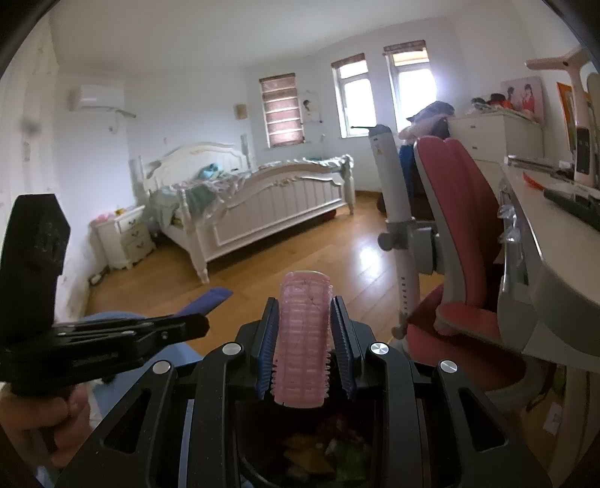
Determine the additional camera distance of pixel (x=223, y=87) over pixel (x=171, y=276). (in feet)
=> It's 4.4 ft farther away.
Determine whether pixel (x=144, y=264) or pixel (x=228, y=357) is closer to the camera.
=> Pixel (x=228, y=357) is closer to the camera.
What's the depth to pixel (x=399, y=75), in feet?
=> About 7.9 ft.
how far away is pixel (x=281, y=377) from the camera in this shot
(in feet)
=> Approximately 0.3 ft.
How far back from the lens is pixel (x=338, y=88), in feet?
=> 10.4 ft.
